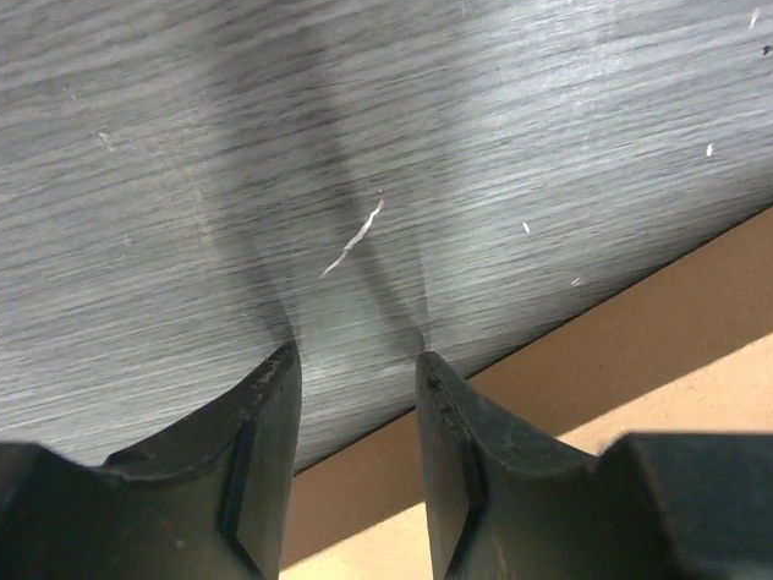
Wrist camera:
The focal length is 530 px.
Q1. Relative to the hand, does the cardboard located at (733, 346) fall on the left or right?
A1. Right for the cardboard located at (733, 346).

